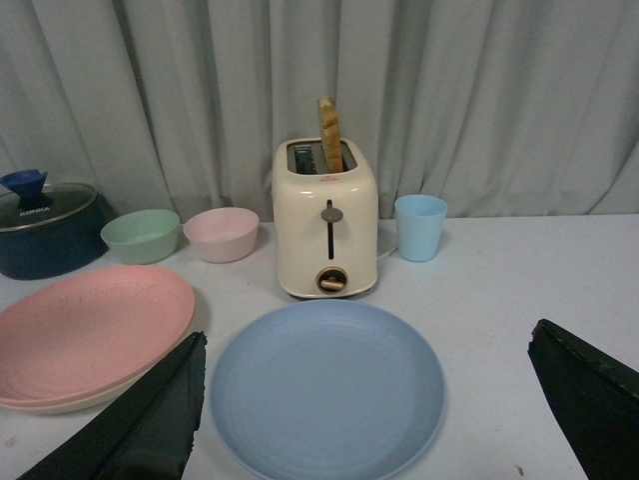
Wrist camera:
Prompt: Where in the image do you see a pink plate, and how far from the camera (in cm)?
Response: (91, 331), 47.2 cm

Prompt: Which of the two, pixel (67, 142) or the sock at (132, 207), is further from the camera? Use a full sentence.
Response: I can't find the sock in this picture.

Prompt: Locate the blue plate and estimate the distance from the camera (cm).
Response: (328, 388), 39.3 cm

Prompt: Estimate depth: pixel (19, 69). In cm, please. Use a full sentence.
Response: The camera sees pixel (19, 69) at a depth of 55.4 cm.

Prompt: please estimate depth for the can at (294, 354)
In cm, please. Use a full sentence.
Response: This photo doesn't show any can.

